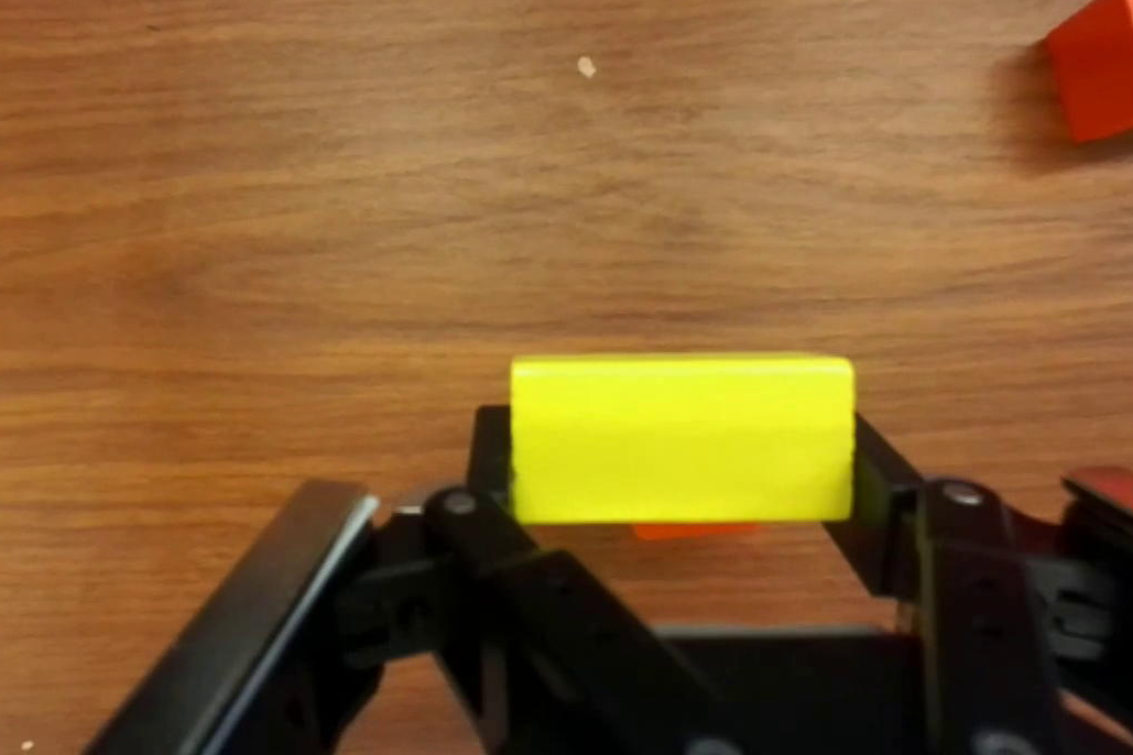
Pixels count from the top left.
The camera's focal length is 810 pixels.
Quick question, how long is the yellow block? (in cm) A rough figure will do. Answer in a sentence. Along its longest axis, the yellow block measures 6 cm.
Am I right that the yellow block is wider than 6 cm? No
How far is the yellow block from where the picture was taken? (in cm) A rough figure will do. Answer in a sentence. In camera coordinates, the yellow block has a depth of 14 cm.
